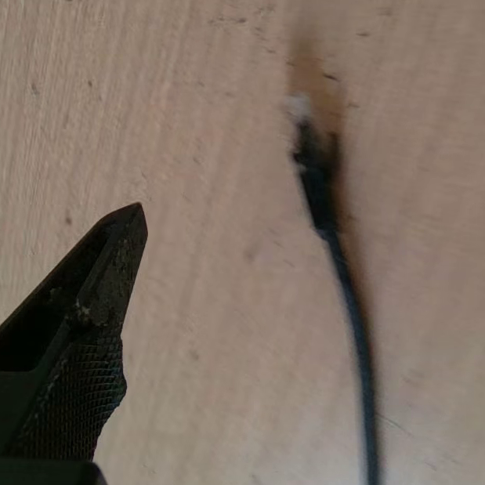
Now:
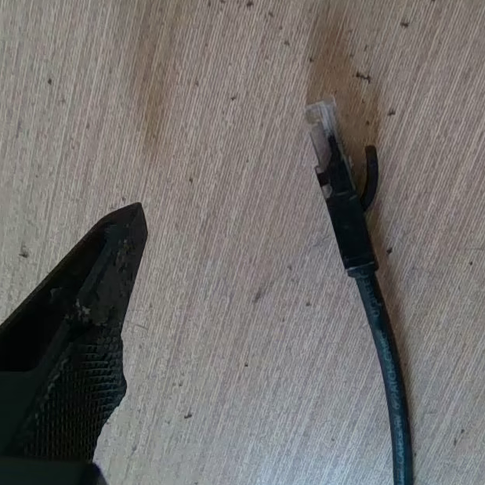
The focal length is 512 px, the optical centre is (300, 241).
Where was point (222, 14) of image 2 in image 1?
[221, 29]
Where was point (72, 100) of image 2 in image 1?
[106, 98]
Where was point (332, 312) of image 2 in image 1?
[308, 269]
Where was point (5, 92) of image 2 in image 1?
[56, 92]
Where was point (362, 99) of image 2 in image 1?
[328, 95]
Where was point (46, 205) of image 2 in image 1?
[86, 181]
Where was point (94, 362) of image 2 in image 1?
on the gripper
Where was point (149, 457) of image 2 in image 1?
[164, 392]
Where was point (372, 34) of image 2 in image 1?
[337, 42]
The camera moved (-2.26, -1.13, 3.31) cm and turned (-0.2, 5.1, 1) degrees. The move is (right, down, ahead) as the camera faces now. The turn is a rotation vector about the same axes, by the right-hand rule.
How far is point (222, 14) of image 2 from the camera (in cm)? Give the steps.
Same point in image 1: (221, 29)
Lens distortion: small
Corrected for the turn = (221, 29) rotated by (0.2, -5.1, -1) degrees = (170, 25)
Shift in x = 170 - 222 = -52 px
Pixels from centre = 170 - 300 = -130 px
Depth = (focal length · move right - pixels from centre · move ahead) / shift = (512 · (-2.26) - (-130) · 3.31) / (-52) = (-1157.12 - (-430.3)) / (-52) = -726.82 / (-52) = 14.0 cm
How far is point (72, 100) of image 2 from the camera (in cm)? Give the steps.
Same point in image 1: (106, 98)
Lens distortion: small
Corrected for the turn = (106, 98) rotated by (0.2, -5.1, -1) degrees = (49, 94)
Shift in x = 49 - 72 = -23 px
Pixels from centre = 49 - 300 = -251 px
Depth = (focal length · move right - pixels from centre · move ahead) / shift = (512 · (-2.26) - (-251) · 3.31) / (-23) = (-1157.12 - (-830.81)) / (-23) = -326.31 / (-23) = 14.2 cm
